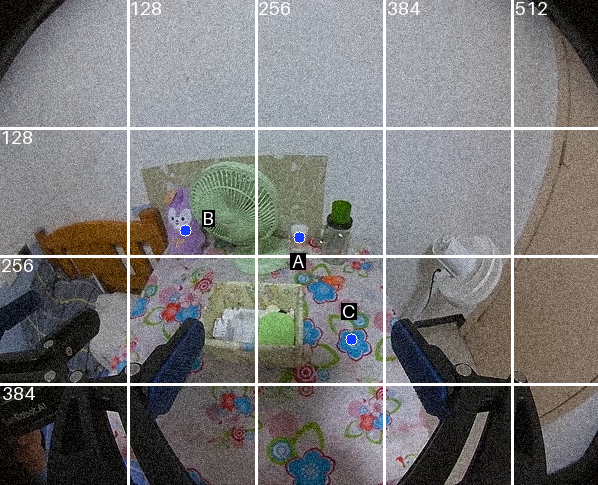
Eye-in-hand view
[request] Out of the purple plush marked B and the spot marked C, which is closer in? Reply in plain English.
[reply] Should be the spot marked C.
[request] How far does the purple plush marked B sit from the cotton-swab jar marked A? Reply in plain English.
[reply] Roughly 0.350 m.
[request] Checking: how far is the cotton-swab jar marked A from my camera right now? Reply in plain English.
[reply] Looks like 0.692 m.
